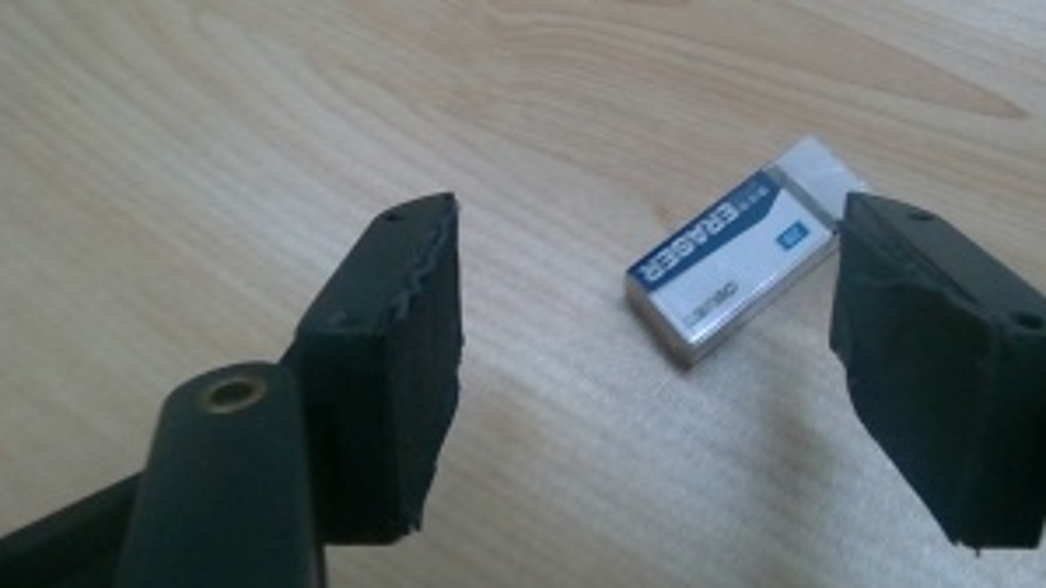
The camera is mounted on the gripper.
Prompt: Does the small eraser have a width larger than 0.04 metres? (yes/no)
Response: no

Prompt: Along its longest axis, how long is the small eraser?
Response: 0.045 metres

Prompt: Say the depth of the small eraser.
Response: 0.129 metres

